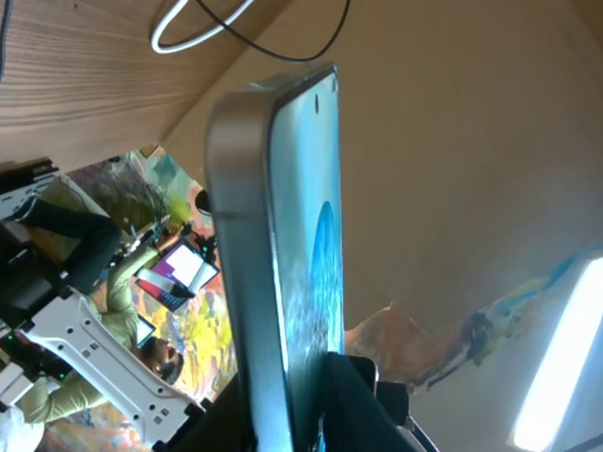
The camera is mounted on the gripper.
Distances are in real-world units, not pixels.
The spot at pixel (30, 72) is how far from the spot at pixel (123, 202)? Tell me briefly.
220.2 centimetres or so.
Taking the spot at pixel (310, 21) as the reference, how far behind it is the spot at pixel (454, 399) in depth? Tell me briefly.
Looks like 161.2 centimetres.
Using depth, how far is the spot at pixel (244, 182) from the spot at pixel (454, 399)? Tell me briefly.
Estimated: 273.7 centimetres.
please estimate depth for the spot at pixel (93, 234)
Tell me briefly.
Around 171.5 centimetres.
